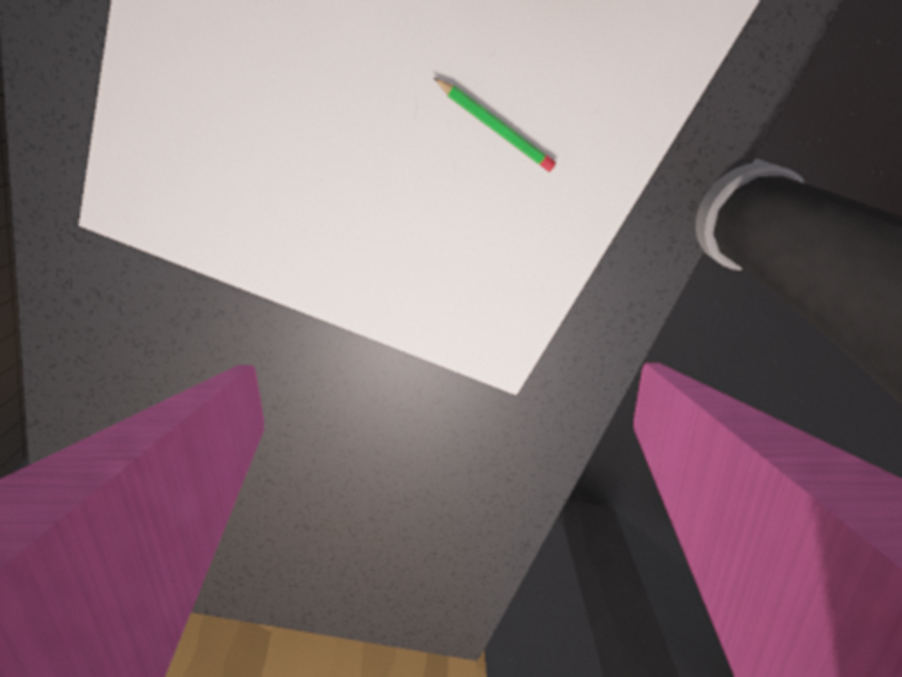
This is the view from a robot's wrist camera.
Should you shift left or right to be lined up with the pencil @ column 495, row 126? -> right
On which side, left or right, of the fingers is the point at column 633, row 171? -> right
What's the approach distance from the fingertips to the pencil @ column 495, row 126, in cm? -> 34.7 centimetres
